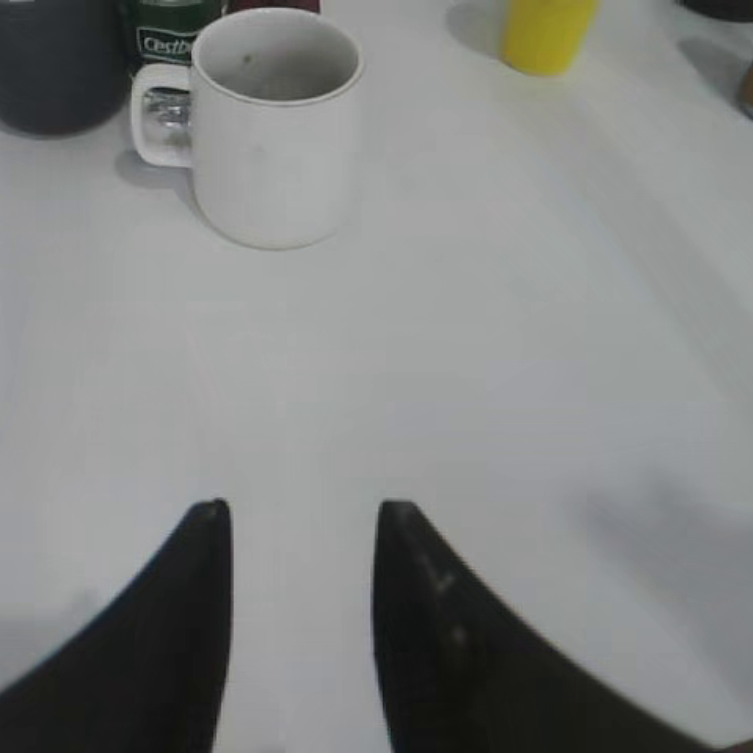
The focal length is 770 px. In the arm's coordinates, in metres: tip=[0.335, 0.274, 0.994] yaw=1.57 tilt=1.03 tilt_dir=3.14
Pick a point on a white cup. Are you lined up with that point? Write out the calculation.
White cup: pixel (270, 152)
Where the gripper would land if it went straight down: below the picture
Error right in the picture ≈ -0.011 m
Error up in the picture ≈ 0.241 m
Picture right, in the arm's axes = (cos(yaw), sin(yaw)) = (cos(1.57), sin(1.57)) = (0.001, 1.000)
Picture up, in the arm's axes = (-sin(yaw), cos(yaw)) = (-1.000, 0.001)
Move = error right × picture right + error up × picture up = -0.011 × (0.001, 1.000) + 0.241 × (-1.000, 0.001) = (-0.241, -0.011) m
New position = tip + move = (0.335, 0.274) + (-0.241, -0.011) = (0.094, 0.263) m
Length of the move = √((-0.241)² + (-0.011)²) = 0.241 m
Lined up (within 0.02 m)? 0.241 ≥ 0.02, so no
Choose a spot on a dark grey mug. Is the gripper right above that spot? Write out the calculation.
Dark grey mug: pixel (43, 61)
Where the gripper would land if it went straight down: below the picture
Error right in the picture ≈ -0.134 m
Error up in the picture ≈ 0.324 m
Picture right, in the arm's axes = (cos(yaw), sin(yaw)) = (cos(1.57), sin(1.57)) = (0.001, 1.000)
Picture up, in the arm's axes = (-sin(yaw), cos(yaw)) = (-1.000, 0.001)
Move = error right × picture right + error up × picture up = -0.134 × (0.001, 1.000) + 0.324 × (-1.000, 0.001) = (-0.324, -0.134) m
New position = tip + move = (0.335, 0.274) + (-0.324, -0.134) = (0.011, 0.140) m
Length of the move = √((-0.324)² + (-0.134)²) = 0.351 m
Lined up (within 0.02 m)? 0.351 ≥ 0.02, so no
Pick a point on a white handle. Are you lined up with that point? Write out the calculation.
White handle: pixel (154, 77)
Where the gripper would land if it went straight down: below the picture
Error right in the picture ≈ -0.068 m
Error up in the picture ≈ 0.284 m
Picture right, in the arm's axes = (cos(yaw), sin(yaw)) = (cos(1.57), sin(1.57)) = (0.001, 1.000)
Picture up, in the arm's axes = (-sin(yaw), cos(yaw)) = (-1.000, 0.001)
Move = error right × picture right + error up × picture up = -0.068 × (0.001, 1.000) + 0.284 × (-1.000, 0.001) = (-0.284, -0.068) m
New position = tip + move = (0.335, 0.274) + (-0.284, -0.068) = (0.051, 0.206) m
Length of the move = √((-0.284)² + (-0.068)²) = 0.292 m
Lined up (within 0.02 m)? 0.292 ≥ 0.02, so no
